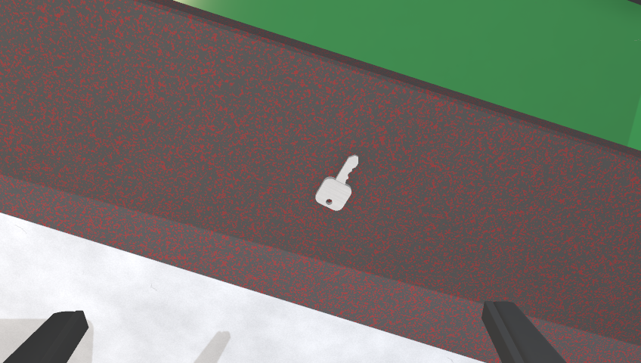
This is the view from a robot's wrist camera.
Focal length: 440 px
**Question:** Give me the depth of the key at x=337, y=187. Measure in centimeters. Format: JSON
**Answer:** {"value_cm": 26}

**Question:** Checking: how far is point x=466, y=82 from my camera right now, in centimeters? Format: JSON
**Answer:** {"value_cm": 90}

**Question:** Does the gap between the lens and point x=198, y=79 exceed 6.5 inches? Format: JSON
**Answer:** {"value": true}

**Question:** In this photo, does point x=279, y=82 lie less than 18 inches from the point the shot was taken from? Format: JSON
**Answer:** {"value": true}

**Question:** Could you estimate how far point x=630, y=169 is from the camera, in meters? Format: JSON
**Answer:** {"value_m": 0.26}

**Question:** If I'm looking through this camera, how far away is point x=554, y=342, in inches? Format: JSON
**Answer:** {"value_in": 12}

